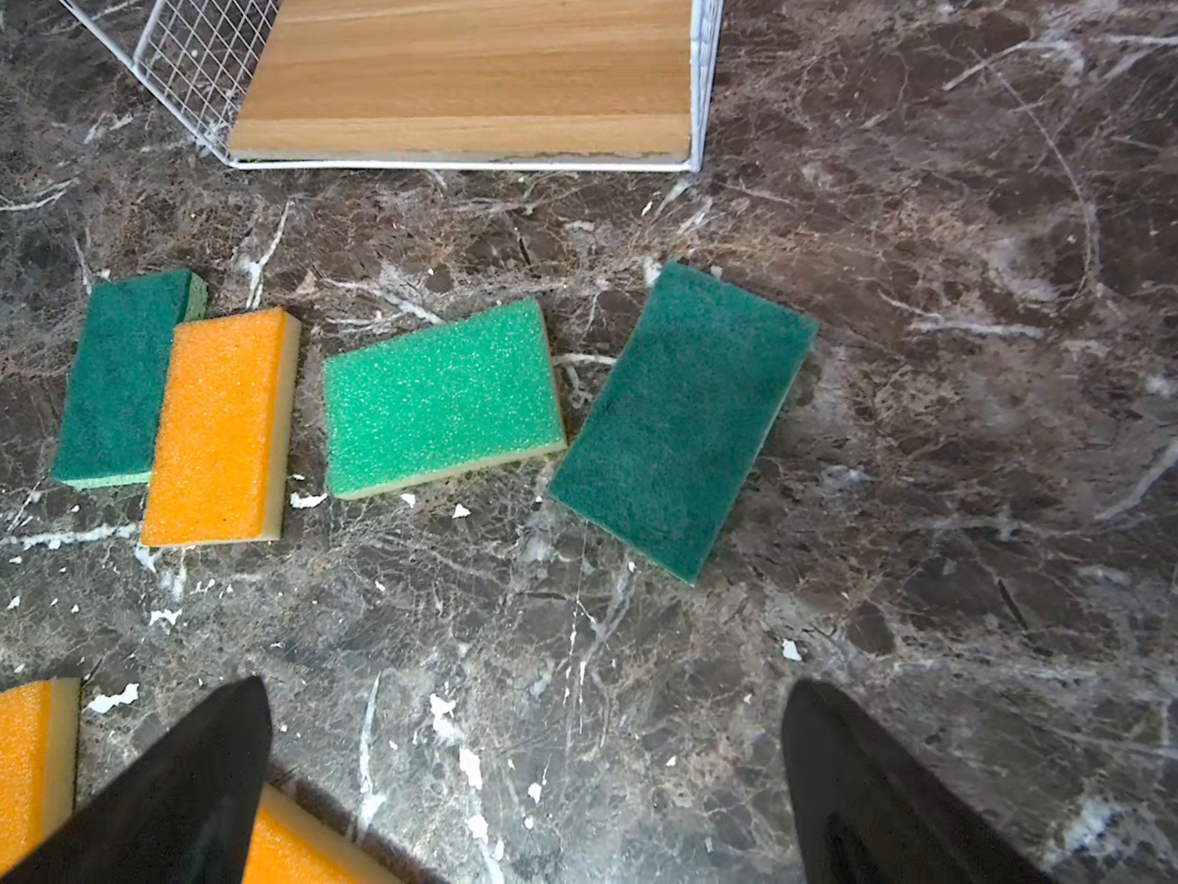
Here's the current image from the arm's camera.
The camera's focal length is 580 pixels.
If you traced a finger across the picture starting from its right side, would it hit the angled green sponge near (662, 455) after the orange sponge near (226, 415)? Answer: no
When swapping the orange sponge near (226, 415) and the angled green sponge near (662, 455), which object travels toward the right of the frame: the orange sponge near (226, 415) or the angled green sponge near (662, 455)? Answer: the orange sponge
